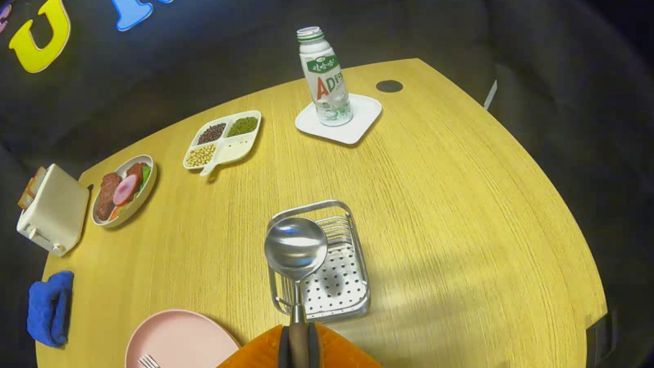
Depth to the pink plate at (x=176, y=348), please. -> 8.6 inches.
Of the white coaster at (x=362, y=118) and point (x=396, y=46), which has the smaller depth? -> The white coaster at (x=362, y=118).
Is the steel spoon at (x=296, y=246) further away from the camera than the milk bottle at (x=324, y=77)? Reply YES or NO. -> NO.
